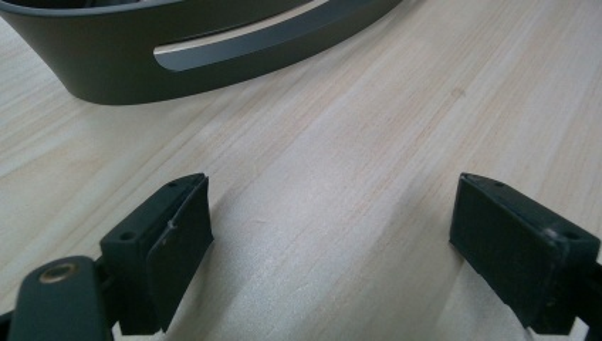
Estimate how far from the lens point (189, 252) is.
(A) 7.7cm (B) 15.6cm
A
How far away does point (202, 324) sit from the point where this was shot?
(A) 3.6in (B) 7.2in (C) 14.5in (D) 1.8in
A
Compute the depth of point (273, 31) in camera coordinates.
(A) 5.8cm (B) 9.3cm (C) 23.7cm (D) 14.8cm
D
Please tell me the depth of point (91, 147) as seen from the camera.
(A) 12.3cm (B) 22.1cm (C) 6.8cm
A
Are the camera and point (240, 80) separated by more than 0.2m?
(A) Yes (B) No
B
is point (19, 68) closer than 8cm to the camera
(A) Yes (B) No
B
